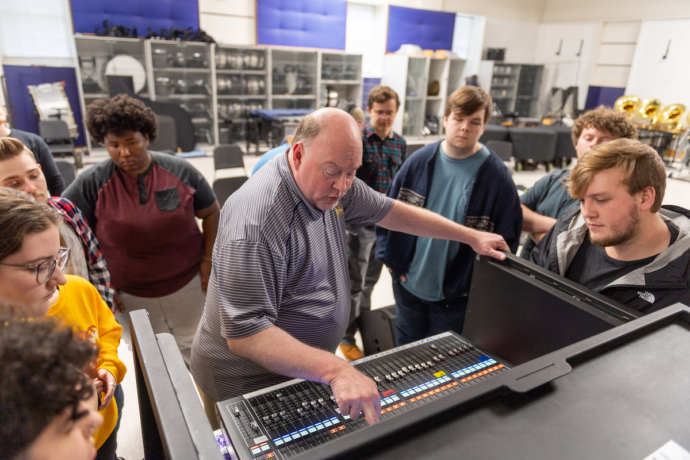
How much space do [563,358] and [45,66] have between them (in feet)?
28.7

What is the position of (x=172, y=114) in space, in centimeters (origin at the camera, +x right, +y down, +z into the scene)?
(-308, -207, 745)

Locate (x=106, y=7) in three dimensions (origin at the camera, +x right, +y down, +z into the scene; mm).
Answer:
(-4045, -3763, 7066)

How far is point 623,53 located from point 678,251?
11.7 m

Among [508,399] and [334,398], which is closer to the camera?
[508,399]

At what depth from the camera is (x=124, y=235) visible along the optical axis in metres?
1.89

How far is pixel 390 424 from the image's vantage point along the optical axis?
54 cm

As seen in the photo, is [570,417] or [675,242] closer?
[570,417]

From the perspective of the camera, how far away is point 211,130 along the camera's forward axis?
8.30 metres

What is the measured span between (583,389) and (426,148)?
4.87 ft

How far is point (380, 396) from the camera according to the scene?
1025 millimetres

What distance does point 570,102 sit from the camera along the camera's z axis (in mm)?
10828

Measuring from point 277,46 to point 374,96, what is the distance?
6.38 meters

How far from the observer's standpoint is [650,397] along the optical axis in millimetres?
626

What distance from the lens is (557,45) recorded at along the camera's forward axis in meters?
11.5

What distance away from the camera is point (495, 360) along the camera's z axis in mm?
1210

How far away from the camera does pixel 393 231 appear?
1986 millimetres

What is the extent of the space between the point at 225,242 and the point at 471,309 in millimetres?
814

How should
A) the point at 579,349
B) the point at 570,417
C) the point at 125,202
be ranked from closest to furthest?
the point at 570,417
the point at 579,349
the point at 125,202

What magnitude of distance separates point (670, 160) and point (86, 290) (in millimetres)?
10721

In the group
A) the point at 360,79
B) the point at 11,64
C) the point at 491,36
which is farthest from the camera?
the point at 491,36

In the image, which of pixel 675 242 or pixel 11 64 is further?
pixel 11 64

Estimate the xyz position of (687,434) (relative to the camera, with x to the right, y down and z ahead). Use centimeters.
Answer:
(46, 28, 56)
